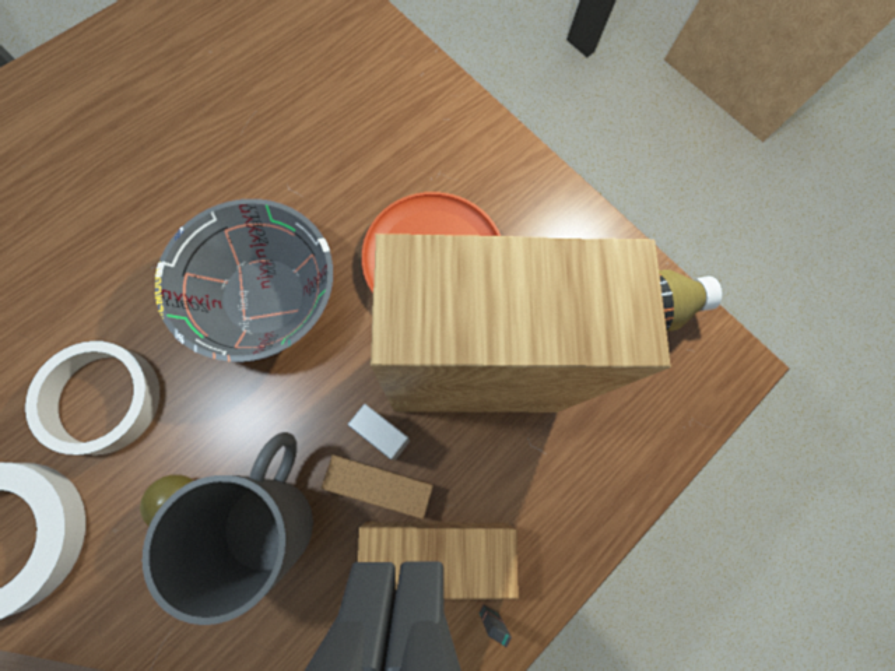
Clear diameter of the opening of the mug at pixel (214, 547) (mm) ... 77
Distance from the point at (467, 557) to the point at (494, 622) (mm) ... 47
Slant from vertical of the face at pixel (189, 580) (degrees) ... 3
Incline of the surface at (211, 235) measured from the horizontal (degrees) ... 56
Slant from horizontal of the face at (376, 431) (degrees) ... 0
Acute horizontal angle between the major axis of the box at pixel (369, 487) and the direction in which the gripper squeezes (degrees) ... 17
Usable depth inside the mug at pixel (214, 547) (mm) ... 105
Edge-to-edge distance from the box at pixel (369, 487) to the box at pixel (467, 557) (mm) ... 5
